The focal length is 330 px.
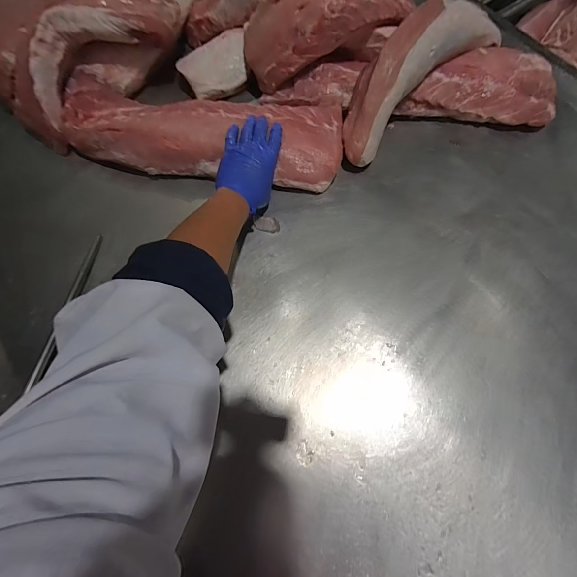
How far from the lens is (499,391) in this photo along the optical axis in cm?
47.3

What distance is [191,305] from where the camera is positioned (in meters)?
0.285

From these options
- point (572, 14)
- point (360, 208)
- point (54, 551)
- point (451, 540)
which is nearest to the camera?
point (54, 551)

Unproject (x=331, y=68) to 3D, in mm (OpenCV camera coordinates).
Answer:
(76, -390, 589)

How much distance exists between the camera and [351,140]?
56.4 centimetres

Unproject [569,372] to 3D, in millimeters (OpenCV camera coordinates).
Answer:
(406, 122, 479)

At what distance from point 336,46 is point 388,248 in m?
0.356

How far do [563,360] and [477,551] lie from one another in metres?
0.288

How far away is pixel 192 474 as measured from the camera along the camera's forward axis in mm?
268

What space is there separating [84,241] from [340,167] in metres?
0.497

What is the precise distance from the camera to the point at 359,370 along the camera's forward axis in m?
0.492

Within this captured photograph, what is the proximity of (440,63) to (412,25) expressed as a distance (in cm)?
9.1

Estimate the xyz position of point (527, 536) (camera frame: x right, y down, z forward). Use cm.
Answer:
(29.9, 31.1, 41.5)

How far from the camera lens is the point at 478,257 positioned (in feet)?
1.762

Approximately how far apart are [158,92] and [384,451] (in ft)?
2.585

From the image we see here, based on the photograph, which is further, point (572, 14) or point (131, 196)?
point (572, 14)

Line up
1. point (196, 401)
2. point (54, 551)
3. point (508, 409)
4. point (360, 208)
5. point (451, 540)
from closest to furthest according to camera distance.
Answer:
point (54, 551) < point (196, 401) < point (451, 540) < point (508, 409) < point (360, 208)

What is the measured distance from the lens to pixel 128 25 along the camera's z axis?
565 millimetres

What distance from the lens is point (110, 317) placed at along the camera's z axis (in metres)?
0.253

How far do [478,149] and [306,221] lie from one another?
347 mm

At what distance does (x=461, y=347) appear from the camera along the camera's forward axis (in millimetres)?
499

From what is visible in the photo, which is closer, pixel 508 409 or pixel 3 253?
pixel 508 409
